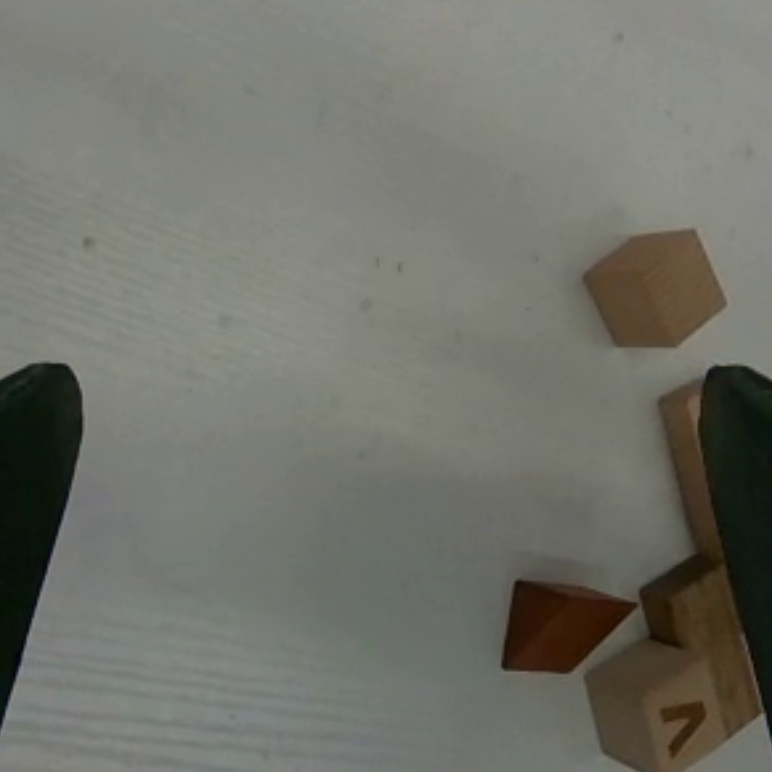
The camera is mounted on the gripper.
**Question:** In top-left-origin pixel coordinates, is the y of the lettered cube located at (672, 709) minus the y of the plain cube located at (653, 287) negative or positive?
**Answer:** Positive

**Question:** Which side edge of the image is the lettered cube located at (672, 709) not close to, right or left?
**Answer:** Left

